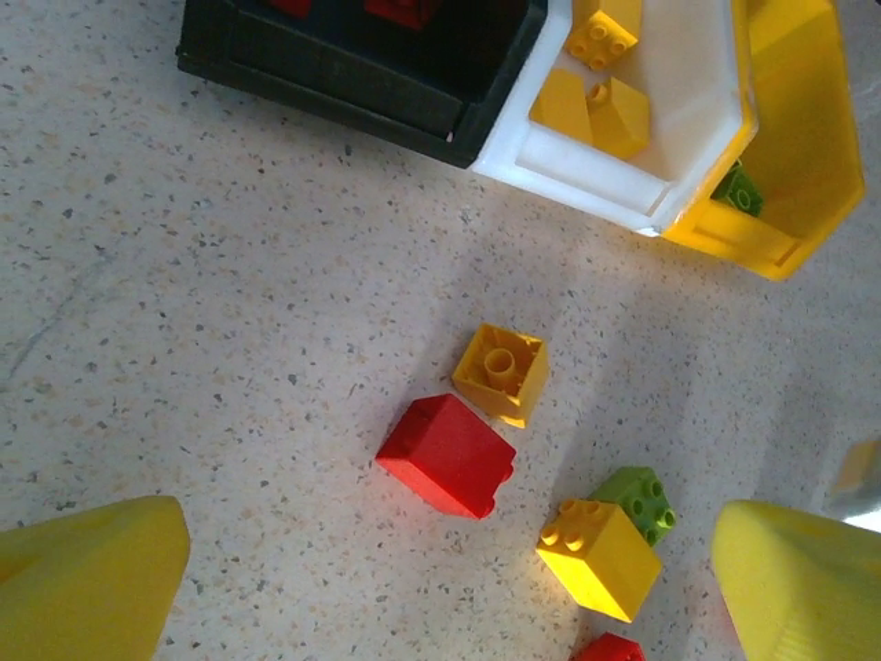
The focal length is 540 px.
1. aligned with the red lego @ (442, 450) within 20 millimetres?
no
2. aim check on the yellow brick @ (603, 33), tolerance 49 millimetres
no
3. Looking at the image, how far left or right of the fingertips is the yellow lego @ (592, 547)?
61 millimetres to the right
4. From this vantage point, how far off is the yellow lego @ (592, 547)?
225 millimetres
